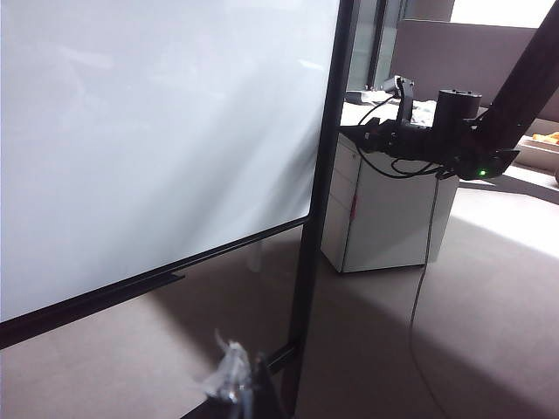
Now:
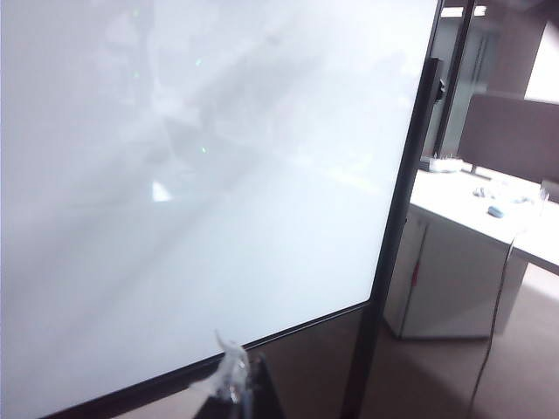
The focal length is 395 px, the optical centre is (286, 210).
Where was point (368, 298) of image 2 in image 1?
[307, 213]
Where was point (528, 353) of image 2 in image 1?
[459, 275]
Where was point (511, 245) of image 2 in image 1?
hidden
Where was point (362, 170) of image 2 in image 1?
[290, 61]
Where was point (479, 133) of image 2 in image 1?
[408, 63]
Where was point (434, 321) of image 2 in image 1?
[373, 254]
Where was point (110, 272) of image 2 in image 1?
out of view
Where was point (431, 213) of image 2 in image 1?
hidden
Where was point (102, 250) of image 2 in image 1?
out of view
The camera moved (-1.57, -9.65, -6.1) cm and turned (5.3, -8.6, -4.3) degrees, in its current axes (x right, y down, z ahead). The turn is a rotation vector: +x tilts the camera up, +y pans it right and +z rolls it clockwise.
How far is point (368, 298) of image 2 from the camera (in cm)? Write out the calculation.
In image 1: (307, 213)
Lens distortion: small
Corrected for the turn = (307, 213) rotated by (-5.3, 8.6, 4.3) degrees = (366, 254)
Shift in y = 254 - 298 = -44 px
Pixels from centre = 254 - 210 = 44 px
Depth = (focal length × move down - pixels from centre × move ahead) / shift = (395 × (-9.65) - 44 × (-6.1)) / (-44) = (-3811.75 - (-268.4)) / (-44) = -3543.35 / (-44) = 80.5 cm
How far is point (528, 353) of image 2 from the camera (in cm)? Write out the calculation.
In image 1: (459, 275)
Lens distortion: small
Corrected for the turn = (459, 275) rotated by (-5.3, 8.6, 4.3) degrees = (533, 337)
Shift in y = 337 - 353 = -16 px
Pixels from centre = 337 - 210 = 127 px
Depth = (focal length × move down - pixels from centre × move ahead) / shift = (395 × (-9.65) - 127 × (-6.1)) / (-16) = (-3811.75 - (-774.7)) / (-16) = -3037.05 / (-16) = 189.8 cm
